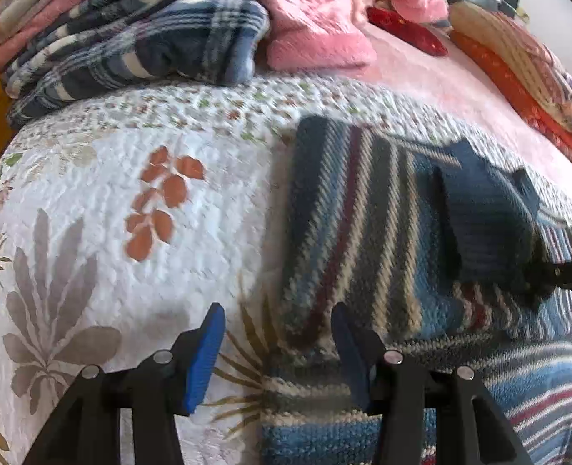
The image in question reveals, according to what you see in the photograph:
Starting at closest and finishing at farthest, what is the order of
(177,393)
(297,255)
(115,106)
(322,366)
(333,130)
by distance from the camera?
(177,393) < (322,366) < (297,255) < (333,130) < (115,106)

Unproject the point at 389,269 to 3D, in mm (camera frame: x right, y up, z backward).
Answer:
(64, -22, -146)

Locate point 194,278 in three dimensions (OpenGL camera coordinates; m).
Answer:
(-0.057, -0.028, -0.149)

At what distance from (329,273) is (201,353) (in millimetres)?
83

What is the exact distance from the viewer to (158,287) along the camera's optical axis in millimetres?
143

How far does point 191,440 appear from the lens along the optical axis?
0.103m

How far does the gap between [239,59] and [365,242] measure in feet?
0.689

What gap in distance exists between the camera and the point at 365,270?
0.472 feet

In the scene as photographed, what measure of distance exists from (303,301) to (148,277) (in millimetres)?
99

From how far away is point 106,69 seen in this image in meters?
0.188

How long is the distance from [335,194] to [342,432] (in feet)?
0.479

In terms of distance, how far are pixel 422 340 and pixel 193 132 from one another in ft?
0.786

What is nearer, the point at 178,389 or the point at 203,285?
the point at 178,389

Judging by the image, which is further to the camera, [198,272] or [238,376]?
[198,272]

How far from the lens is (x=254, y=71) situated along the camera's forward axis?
261mm

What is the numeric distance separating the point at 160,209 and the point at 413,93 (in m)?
0.357

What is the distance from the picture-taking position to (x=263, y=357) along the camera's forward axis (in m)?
0.136

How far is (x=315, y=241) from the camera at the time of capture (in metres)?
0.148

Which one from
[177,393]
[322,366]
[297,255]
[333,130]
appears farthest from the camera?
[333,130]

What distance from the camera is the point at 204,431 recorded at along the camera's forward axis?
0.354 ft

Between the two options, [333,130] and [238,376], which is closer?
[238,376]

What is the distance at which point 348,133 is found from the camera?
18.7cm

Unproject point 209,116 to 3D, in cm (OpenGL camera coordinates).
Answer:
(-6.9, 10.8, -21.0)
